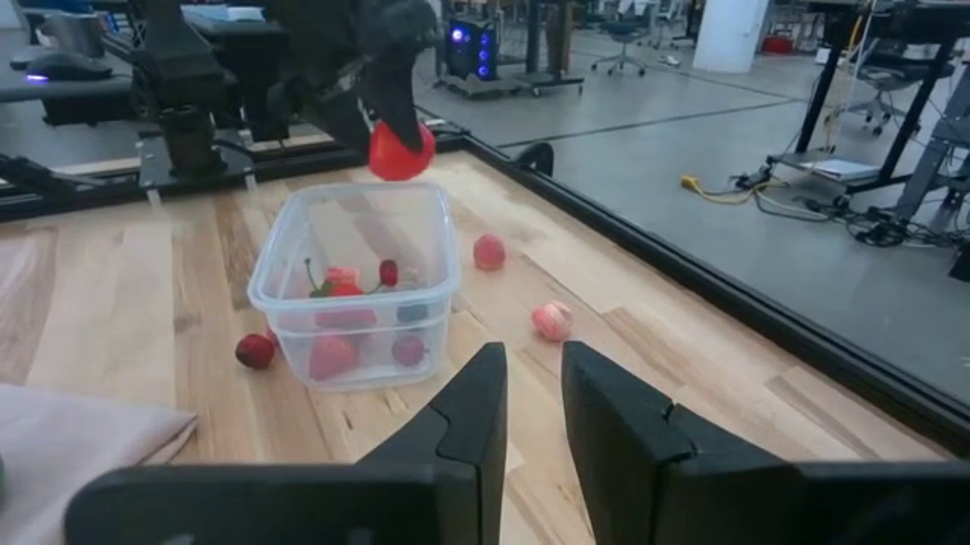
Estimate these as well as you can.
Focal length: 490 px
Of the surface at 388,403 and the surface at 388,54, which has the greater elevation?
the surface at 388,54

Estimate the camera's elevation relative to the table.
24.5 cm

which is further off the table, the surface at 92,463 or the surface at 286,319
the surface at 286,319

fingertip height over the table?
17.1 cm

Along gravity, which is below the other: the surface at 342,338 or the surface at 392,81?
the surface at 342,338

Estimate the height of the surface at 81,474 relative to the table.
1.5 cm

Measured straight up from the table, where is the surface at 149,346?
0.0 cm

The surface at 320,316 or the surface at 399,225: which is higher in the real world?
the surface at 320,316

